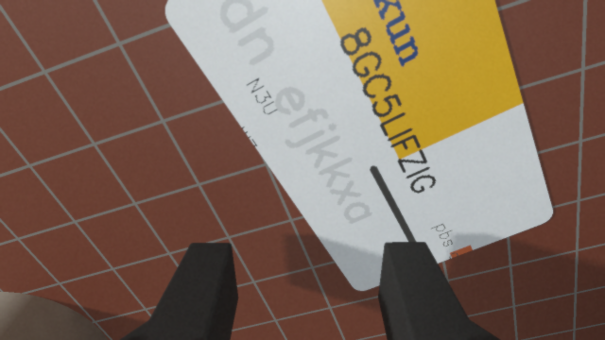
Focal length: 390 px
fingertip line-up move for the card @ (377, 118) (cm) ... right: 1.5 and up: 3.3
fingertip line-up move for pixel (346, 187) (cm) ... right: 0.9 and up: 1.6
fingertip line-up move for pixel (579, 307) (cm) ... right: 8.0 and down: 2.7
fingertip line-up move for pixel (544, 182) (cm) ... right: 5.5 and up: 1.7
